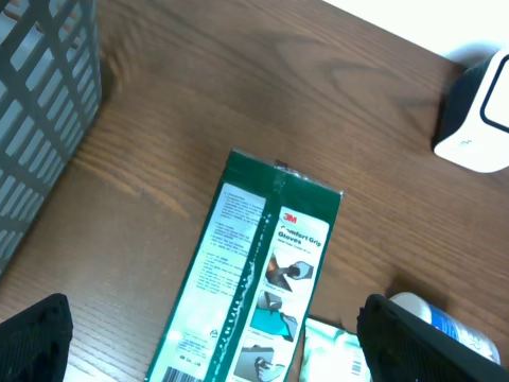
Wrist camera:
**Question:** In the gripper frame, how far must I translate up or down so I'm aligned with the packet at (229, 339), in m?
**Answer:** 0.211m down

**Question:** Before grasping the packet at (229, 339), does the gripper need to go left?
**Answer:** nope

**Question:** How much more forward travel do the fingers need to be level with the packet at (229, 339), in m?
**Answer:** 0.172m

